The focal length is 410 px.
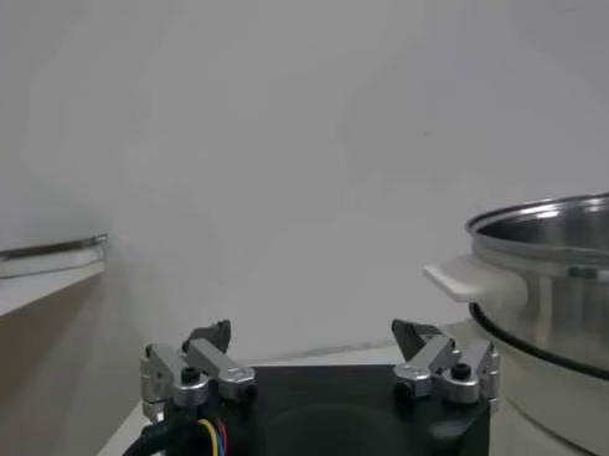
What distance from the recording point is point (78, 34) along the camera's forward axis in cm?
62.7

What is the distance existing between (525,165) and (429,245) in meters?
0.186

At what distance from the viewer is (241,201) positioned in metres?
0.654

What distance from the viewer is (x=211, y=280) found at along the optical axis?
2.209ft

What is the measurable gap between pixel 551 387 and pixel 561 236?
0.610 ft

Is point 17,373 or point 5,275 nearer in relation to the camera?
point 5,275

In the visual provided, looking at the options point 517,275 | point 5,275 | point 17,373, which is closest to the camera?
point 517,275

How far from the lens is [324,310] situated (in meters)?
0.673

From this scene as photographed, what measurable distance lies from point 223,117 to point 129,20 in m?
0.206

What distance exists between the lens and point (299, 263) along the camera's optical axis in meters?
0.664

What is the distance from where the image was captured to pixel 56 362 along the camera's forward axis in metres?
0.702

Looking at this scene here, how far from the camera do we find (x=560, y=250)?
238 mm

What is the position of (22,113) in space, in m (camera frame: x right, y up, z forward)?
(-0.459, 0.187, 0.646)

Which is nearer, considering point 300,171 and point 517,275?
point 517,275

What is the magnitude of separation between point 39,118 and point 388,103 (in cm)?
55.9

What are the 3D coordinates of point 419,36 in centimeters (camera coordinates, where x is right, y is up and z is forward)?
(17.0, 28.3, 61.4)

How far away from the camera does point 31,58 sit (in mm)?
634

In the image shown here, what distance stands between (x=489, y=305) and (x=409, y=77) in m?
0.428

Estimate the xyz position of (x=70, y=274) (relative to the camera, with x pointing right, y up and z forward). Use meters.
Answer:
(-0.347, -0.069, 0.588)

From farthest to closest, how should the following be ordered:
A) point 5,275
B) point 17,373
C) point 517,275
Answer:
point 17,373
point 5,275
point 517,275

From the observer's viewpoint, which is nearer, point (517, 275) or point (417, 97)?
point (517, 275)

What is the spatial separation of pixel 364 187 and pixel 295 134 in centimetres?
13.5

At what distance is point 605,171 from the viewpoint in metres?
0.633
